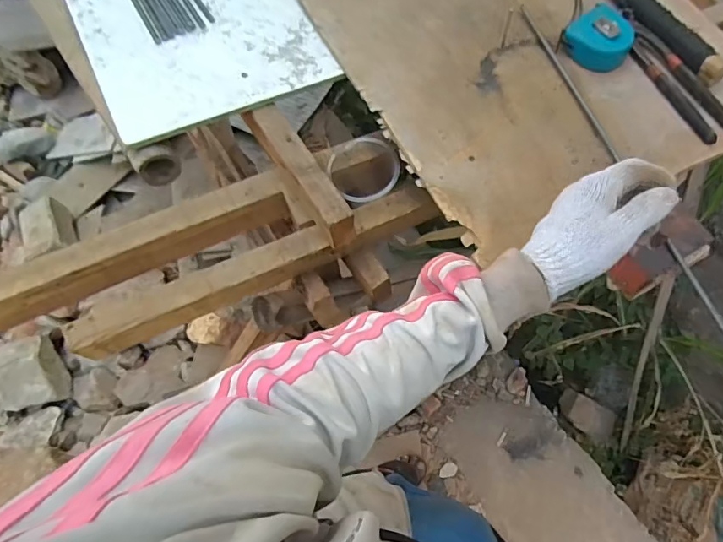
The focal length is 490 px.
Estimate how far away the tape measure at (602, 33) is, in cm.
63.9
